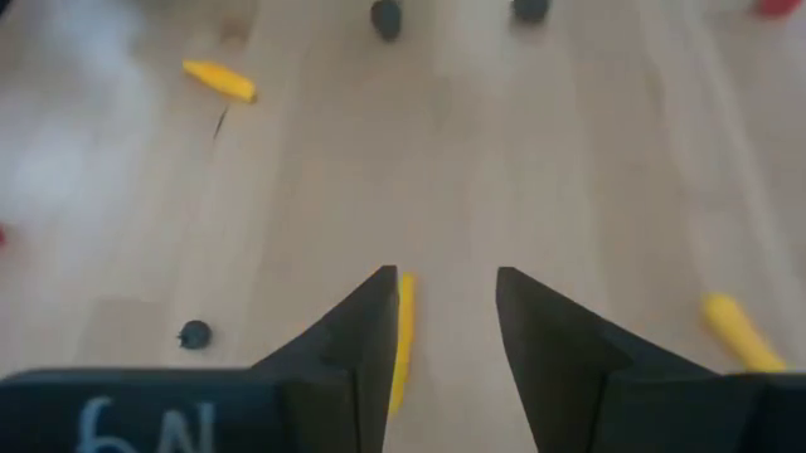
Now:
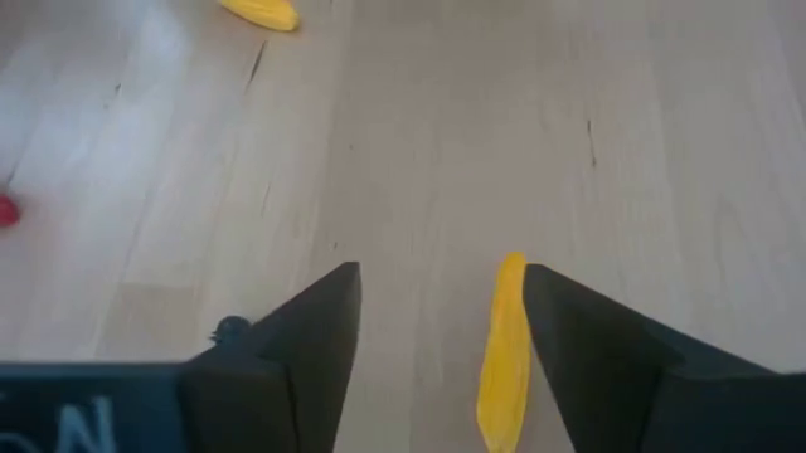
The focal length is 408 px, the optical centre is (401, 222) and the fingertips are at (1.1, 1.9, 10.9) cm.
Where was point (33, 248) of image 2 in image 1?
[18, 270]
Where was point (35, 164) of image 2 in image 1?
[22, 197]
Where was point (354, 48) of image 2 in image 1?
[299, 118]
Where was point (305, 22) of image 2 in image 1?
[261, 93]
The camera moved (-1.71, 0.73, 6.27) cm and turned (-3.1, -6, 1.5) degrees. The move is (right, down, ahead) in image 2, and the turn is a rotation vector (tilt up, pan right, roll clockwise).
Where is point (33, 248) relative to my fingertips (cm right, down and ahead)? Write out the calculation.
In image 1: (18, 270)
Lens distortion: small
Corrected for the turn = (18, 270) rotated by (3.1, 6, -1.5) degrees = (94, 253)
Parallax in x = 94 - 33 = 61 px
Pixels from centre = 94 - 401 = -307 px
Depth = (focal length * move right - pixels from centre * move ahead) / parallax = (408 * (-1.71) - (-307) * 6.27) / 61 = (-697.68 - (-1924.89)) / 61 = 1227.21 / 61 = 20.1 cm
Right of the camera: about -18.4 cm
Down from the camera: about 1.3 cm
From the fingertips = (right, down, depth) - fingertips = (-18.4, 1.3, 20.1) - (1.1, 1.9, 10.9) = (-19.5, -0.6, 9.2) cm
Between the fingers? no
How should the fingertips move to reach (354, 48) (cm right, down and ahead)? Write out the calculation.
In image 1: (299, 118)
Lens distortion: small
Corrected for the turn = (299, 118) rotated by (3.1, 6, -1.5) degrees = (339, 99)
Parallax in y = 99 - 48 = 51 px
Pixels from centre = 99 - 222 = -123 px
Depth = (focal length * move down - pixels from centre * move ahead) / parallax = (408 * 0.73 - (-123) * 6.27) / 51 = (297.84 - (-771.21)) / 51 = 1069.05 / 51 = 21.0 cm
Right of the camera = (x - centre x) * depth / focal length = (354 - 401) * 21.0 / 408 = -2.4 cm
Down from the camera = (y - centre y) * depth / focal length = (48 - 222) * 21.0 / 408 = -9.0 cm
From the fingertips = (right, down, depth) - fingertips = (-2.4, -9.0, 21.0) - (1.1, 1.9, 10.9) = (-3.5, -10.9, 10.1) cm
Between the fingers? no
